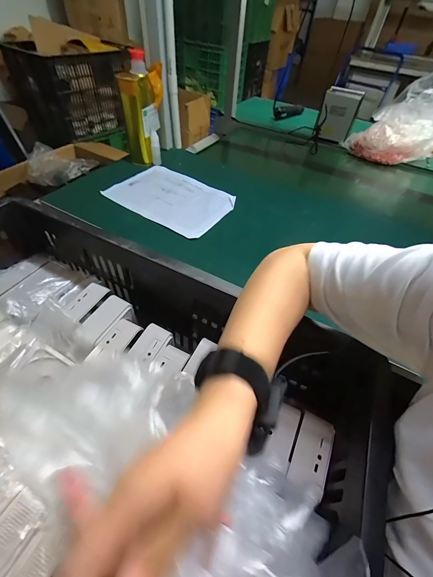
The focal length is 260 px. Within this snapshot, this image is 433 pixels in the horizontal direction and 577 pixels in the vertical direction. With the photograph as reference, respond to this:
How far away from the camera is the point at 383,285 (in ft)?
0.738

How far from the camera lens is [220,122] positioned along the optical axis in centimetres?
113.2

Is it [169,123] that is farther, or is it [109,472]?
[169,123]

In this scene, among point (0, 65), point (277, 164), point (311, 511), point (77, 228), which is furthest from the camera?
point (0, 65)

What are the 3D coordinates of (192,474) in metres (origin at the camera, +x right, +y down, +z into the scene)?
(-0.013, 0.097, 0.134)

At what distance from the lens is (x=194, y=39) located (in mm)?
1900

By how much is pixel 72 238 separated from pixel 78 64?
1.515 meters

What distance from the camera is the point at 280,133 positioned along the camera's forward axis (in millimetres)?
1016

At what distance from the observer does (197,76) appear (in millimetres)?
2103

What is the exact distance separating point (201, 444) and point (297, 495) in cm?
12.0

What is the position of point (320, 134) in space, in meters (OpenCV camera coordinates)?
(0.391, -0.578, 0.980)

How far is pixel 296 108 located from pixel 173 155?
68.7 cm

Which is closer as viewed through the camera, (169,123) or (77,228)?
(77,228)

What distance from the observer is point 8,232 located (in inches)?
19.83

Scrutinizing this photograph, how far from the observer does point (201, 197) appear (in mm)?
671

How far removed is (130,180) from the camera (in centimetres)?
69.8

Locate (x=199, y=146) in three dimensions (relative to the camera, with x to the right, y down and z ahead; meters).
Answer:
(-0.067, -0.574, 1.063)

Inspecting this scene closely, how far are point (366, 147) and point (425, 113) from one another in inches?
6.45

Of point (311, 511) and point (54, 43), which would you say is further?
point (54, 43)

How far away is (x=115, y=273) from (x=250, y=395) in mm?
365

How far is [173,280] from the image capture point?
0.404 metres

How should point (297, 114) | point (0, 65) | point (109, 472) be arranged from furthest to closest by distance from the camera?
point (0, 65)
point (297, 114)
point (109, 472)

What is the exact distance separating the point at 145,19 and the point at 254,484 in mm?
898
